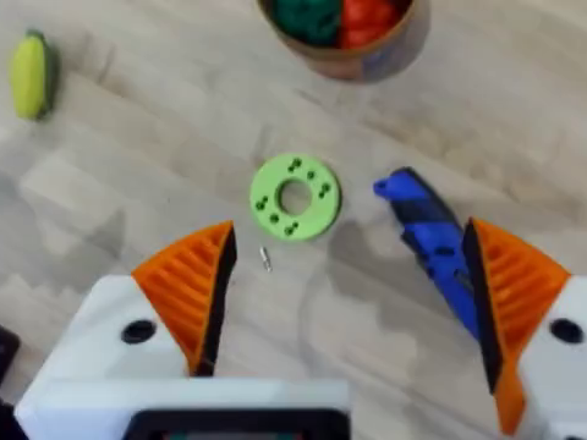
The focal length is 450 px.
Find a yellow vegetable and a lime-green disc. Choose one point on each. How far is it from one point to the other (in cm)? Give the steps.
Yellow vegetable: at (29, 73), depth ≈ 45.7 cm
Lime-green disc: at (296, 197), depth ≈ 46.0 cm
Offset across the image ≈ 30.1 cm
Depth offset = 46.0 - 45.7 = 0.3 cm
Straight-line distance = √(offset across the image² + depth offset²) = √(30.1² + 0.3²) = 30.1 cm
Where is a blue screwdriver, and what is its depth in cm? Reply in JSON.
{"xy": [434, 238], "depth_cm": 41.0}
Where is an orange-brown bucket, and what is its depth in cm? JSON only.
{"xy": [343, 38], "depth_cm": 41.1}
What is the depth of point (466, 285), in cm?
40.5
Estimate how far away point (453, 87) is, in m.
0.45
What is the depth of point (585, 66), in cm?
43.9
